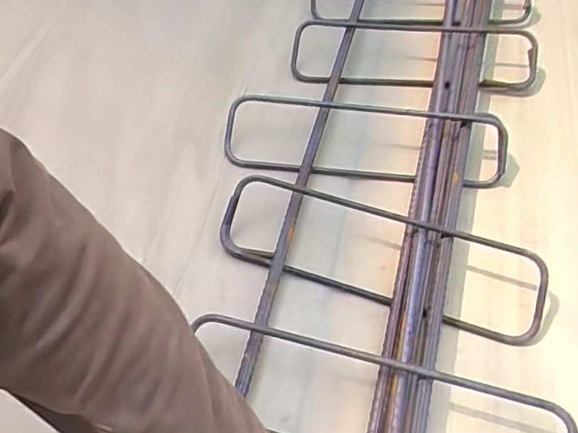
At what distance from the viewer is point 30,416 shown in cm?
46.8

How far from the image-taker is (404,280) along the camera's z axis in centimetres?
50.2

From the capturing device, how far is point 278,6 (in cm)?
96.1

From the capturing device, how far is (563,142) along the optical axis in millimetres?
681

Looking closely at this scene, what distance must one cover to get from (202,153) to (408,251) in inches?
10.61

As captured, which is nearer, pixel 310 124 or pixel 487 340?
pixel 487 340

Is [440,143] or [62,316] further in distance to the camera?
[440,143]

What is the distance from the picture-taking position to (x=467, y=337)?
49.2 centimetres

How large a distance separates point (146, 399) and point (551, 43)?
821 mm

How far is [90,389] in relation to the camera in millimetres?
266

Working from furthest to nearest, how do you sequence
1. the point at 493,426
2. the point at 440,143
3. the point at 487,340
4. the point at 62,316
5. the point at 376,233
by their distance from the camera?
the point at 440,143
the point at 376,233
the point at 487,340
the point at 493,426
the point at 62,316

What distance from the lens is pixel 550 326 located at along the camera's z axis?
495mm

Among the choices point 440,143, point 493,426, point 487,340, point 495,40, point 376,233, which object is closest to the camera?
point 493,426

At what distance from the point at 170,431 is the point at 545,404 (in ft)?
0.93

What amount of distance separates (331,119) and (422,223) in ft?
0.58

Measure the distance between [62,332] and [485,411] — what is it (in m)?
0.34

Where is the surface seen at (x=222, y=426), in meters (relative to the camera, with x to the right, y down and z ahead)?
(-0.034, 0.106, 0.282)

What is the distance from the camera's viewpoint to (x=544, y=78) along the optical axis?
73.0cm

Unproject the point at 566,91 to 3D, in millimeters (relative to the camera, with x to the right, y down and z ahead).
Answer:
(360, -162, 722)

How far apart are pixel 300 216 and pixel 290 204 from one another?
16 millimetres

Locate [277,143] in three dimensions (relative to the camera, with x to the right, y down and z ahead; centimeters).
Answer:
(-1.3, -8.3, 63.6)

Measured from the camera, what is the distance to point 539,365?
1.562ft

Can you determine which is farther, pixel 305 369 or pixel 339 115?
pixel 339 115
